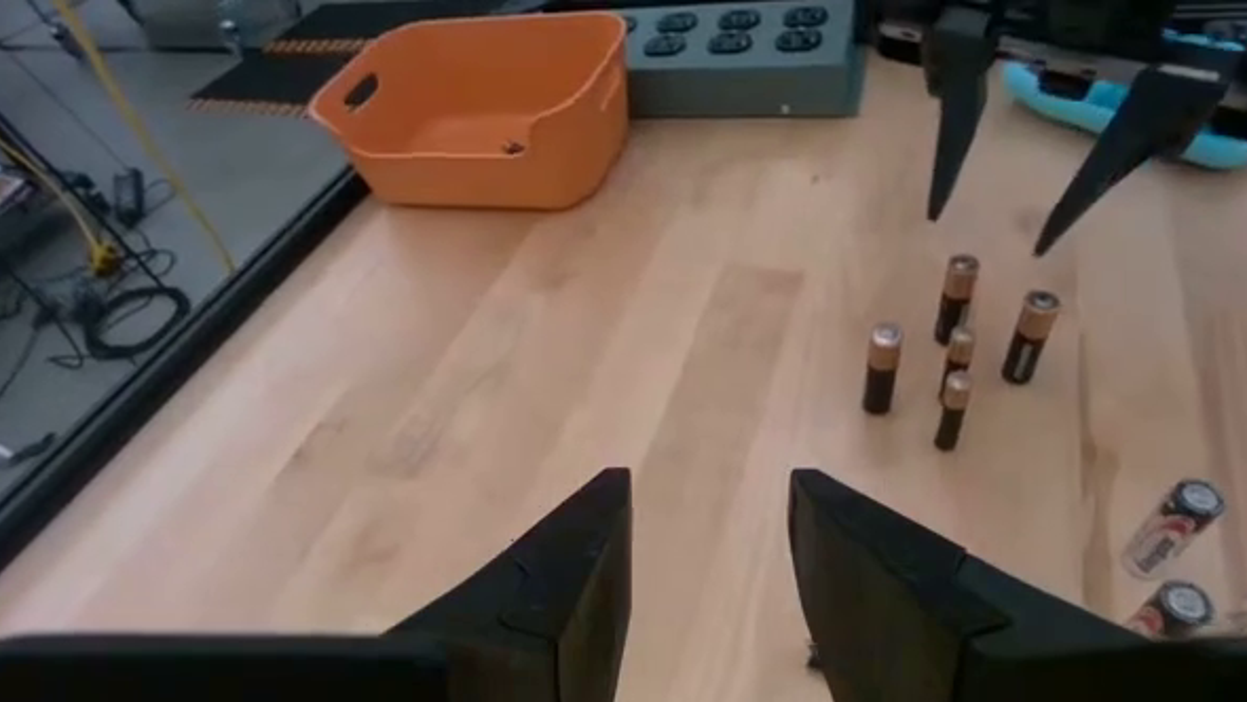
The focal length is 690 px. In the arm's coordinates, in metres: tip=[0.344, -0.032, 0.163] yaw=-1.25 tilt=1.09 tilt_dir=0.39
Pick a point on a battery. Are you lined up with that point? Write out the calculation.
Battery: pixel (1190, 506)
Spot straight below the gripper: below the image
Offset right in the image ≈ 0.151 m
Offset up in the image ≈ 0.061 m
Image right, in the arm's axes = (cos(yaw), sin(yaw)) = (cos(-1.25), sin(-1.25)) = (0.315, -0.949)
Image up, in the arm's axes = (-sin(yaw), cos(yaw)) = (0.949, 0.315)
Move = offset right * image right + offset up * image up = 0.151 * (0.315, -0.949) + 0.061 * (0.949, 0.315) = (0.105, -0.124) m
Target = tip + move = (0.344, -0.032) + (0.105, -0.124) = (0.449, -0.156) m
Distance to move = sqrt(0.105^2 + (-0.124)^2) = 0.162 m
Lined up (within 0.02 m)? 0.162 >= 0.02, so no
